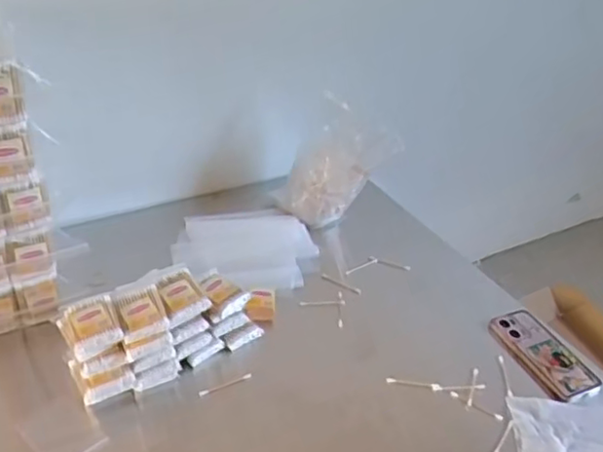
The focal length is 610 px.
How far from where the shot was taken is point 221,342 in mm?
829

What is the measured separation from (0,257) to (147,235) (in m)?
0.39

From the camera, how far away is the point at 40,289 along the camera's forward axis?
2.653 ft

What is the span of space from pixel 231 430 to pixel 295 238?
14.63 inches

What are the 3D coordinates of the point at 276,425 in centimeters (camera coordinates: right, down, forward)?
(-3.1, 24.4, 75.2)

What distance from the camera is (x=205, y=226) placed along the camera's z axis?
3.296 ft

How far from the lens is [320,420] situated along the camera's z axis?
2.485 feet

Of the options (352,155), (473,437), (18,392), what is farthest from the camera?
(352,155)

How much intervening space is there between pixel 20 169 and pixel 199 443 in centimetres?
38.2

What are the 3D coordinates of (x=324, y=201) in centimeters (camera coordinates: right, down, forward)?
(4.0, -4.3, 105.0)

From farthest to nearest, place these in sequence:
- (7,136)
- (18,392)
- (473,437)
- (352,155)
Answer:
(352,155) > (18,392) > (473,437) > (7,136)

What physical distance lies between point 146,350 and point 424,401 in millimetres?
355

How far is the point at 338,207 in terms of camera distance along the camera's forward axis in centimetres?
105.8

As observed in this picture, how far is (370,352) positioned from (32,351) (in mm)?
472

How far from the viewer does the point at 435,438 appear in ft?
2.44

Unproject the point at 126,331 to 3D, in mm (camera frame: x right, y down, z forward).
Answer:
(-205, 124, 720)

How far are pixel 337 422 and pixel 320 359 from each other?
4.11 inches

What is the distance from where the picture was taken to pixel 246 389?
0.80 meters

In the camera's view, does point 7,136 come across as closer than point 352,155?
Yes

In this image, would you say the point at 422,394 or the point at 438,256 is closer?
the point at 422,394

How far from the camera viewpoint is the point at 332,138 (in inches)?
40.02

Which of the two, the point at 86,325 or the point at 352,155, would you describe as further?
the point at 352,155

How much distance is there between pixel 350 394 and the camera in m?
0.79
